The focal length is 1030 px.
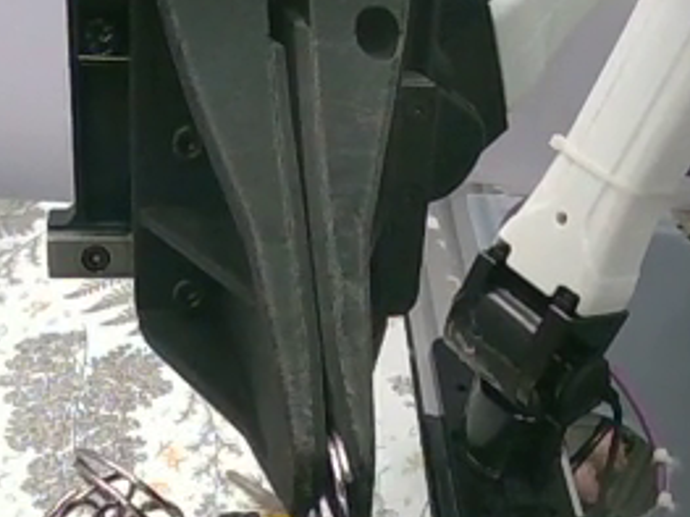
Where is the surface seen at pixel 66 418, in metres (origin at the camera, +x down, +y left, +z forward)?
(0.097, 0.169, 0.618)

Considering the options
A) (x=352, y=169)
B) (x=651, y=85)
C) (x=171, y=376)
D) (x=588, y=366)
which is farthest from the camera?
(x=171, y=376)

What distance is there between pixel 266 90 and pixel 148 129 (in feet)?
0.115

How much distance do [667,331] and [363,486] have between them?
653 mm

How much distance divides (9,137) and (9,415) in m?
0.266

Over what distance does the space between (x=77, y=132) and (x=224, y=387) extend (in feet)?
0.211

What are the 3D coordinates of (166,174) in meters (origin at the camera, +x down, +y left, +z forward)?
(-0.015, 0.034, 0.199)

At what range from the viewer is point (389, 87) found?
0.177 m

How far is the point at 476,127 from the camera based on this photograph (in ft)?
1.083

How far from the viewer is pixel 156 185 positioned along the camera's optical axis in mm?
199

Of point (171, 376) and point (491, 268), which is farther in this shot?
point (171, 376)

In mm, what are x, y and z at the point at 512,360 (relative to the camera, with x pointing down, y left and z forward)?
(54, -88, 538)

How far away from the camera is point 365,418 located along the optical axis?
0.151 m

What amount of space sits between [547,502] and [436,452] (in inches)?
2.88

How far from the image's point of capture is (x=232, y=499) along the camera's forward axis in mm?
584

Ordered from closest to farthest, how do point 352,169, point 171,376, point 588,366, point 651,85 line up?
point 352,169 < point 651,85 < point 588,366 < point 171,376

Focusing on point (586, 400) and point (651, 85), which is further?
point (586, 400)

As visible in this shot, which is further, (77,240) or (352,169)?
(77,240)

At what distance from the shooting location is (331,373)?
0.153 m

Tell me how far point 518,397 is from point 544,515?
9.7cm

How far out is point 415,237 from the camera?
222 mm

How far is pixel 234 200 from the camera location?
164mm

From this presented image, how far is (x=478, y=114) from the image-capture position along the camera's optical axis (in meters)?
0.338
